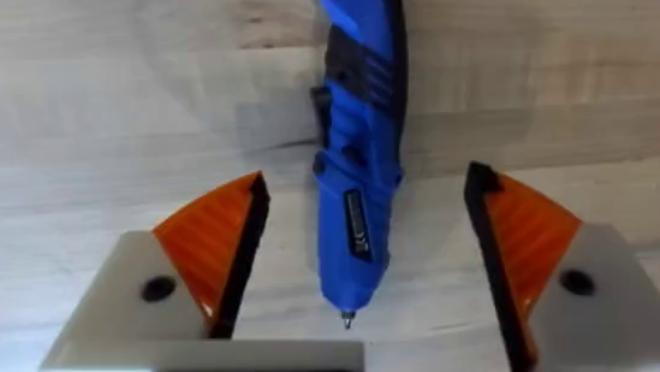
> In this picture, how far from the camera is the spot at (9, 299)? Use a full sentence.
Measured from the camera, the spot at (9, 299) is 30.8 cm away.
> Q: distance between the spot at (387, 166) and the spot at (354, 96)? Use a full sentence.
The distance separating the spot at (387, 166) and the spot at (354, 96) is roughly 4.5 cm.
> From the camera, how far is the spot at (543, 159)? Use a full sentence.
The image puts the spot at (543, 159) at a depth of 30.5 cm.
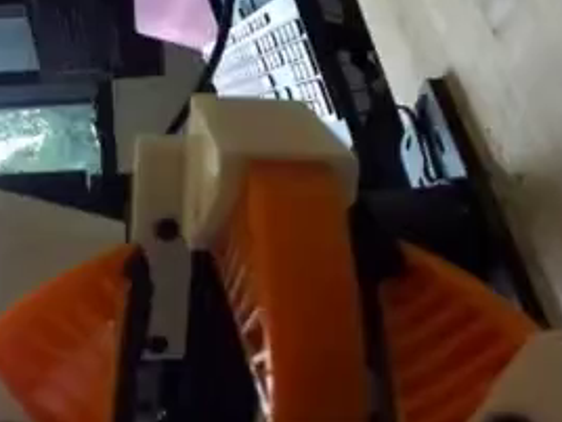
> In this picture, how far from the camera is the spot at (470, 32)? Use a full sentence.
Measured from the camera, the spot at (470, 32) is 44.4 cm away.
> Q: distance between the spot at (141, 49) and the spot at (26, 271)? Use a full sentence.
The distance separating the spot at (141, 49) and the spot at (26, 271) is roughly 203.9 cm.
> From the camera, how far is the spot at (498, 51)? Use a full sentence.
The image puts the spot at (498, 51) at a depth of 41.6 cm.
